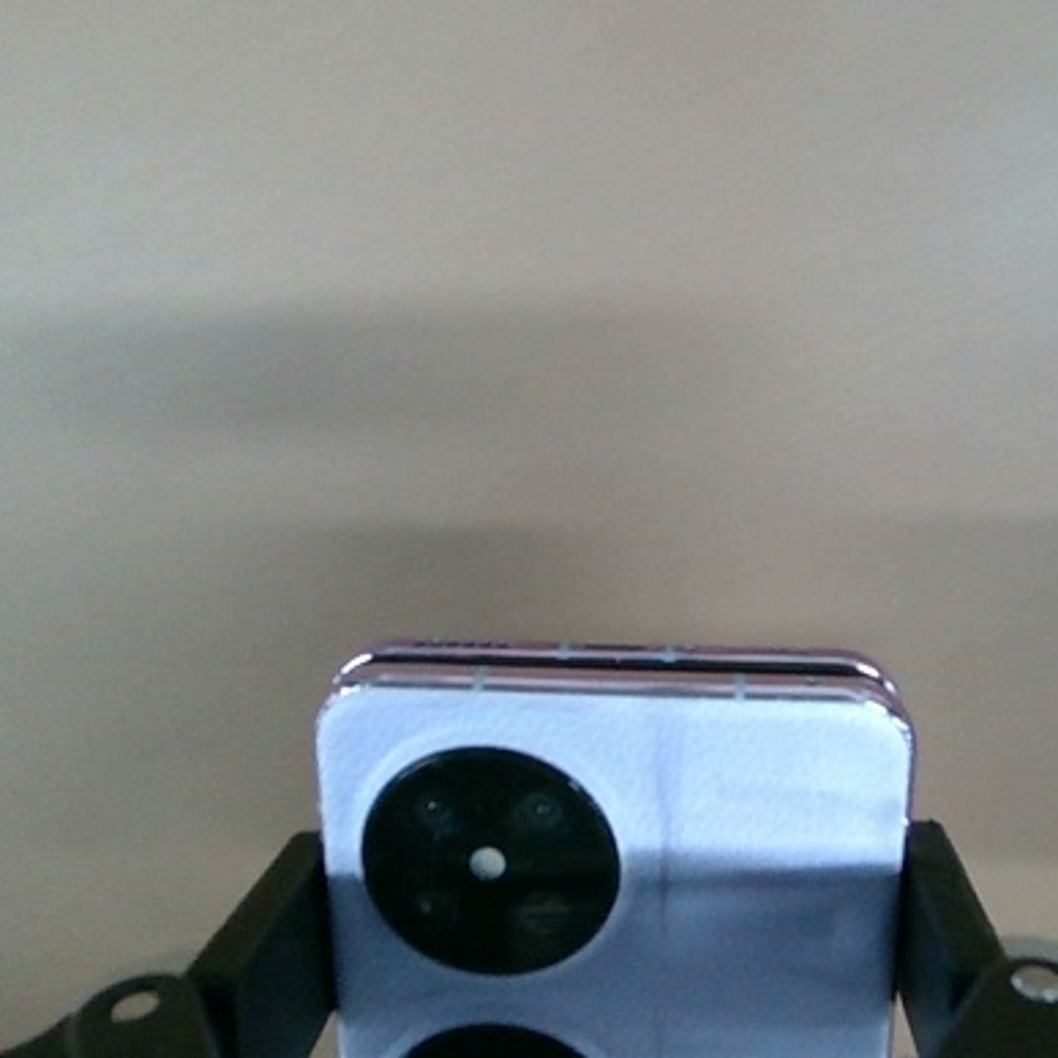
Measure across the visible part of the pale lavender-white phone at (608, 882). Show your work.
Actual size ≈ 7.1 cm
Edge pixels: (328, 882), (898, 882)
Size in the image = 898 - 328 = 570 px
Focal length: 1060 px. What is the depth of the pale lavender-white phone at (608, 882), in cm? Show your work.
Depth = focal length * actual size / size in the image = 1060 * 7.1 / 570 = 13.2 cm
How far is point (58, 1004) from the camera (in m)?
0.297
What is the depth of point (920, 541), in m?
0.261
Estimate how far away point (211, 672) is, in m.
0.278
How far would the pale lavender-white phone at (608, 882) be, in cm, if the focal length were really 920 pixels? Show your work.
Depth = focal length * actual size / size in the image = 920 * 7.1 / 570 = 11.5 cm
